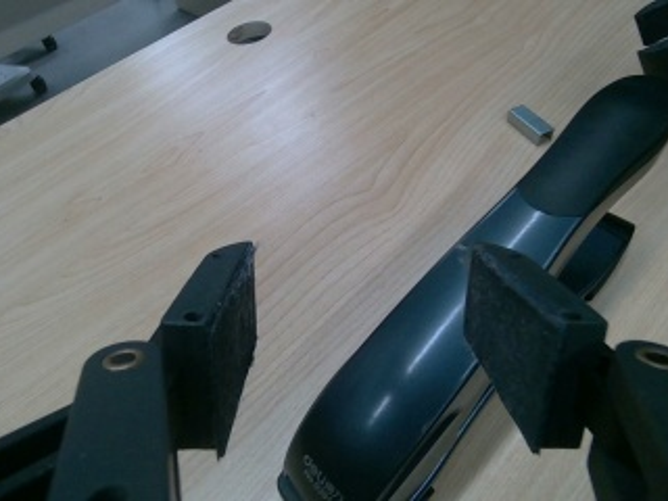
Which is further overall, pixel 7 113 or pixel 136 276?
pixel 7 113

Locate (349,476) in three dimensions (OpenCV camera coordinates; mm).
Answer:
(5, 77, 155)

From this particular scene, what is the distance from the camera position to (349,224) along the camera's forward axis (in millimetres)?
302

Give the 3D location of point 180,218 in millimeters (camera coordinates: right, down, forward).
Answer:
(-111, -24, 324)

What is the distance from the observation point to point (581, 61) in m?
0.38

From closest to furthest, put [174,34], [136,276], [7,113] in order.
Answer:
[136,276] < [174,34] < [7,113]

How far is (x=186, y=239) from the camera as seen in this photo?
1.021ft

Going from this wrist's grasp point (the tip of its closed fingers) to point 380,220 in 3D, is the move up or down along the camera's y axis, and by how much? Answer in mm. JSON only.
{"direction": "up", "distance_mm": 27}

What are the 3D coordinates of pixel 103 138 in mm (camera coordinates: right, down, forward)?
(-207, -100, 395)

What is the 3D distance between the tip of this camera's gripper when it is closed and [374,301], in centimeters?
15.3

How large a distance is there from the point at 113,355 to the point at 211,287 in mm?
21

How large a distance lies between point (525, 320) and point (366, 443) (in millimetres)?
95

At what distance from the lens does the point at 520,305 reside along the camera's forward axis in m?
0.08

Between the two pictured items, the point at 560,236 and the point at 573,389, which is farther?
the point at 560,236

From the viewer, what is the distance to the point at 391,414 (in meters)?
0.16

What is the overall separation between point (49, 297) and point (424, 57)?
0.36m

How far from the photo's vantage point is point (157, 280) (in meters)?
0.29

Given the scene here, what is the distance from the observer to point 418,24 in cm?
45.0

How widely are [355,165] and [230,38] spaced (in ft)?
0.84

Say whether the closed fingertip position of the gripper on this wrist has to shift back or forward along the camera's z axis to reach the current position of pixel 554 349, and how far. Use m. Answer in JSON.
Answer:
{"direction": "back", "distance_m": 0.042}

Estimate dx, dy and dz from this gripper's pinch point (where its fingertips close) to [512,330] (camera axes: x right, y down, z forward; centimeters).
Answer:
(2.8, 0.7, -3.0)

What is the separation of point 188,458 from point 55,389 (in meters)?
0.10

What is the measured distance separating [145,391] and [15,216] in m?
0.37

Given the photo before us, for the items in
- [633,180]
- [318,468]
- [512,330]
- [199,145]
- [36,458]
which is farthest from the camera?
[199,145]

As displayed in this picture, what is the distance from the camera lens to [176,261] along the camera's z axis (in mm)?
299

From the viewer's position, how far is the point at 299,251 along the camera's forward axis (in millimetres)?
293

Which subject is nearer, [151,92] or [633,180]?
[633,180]
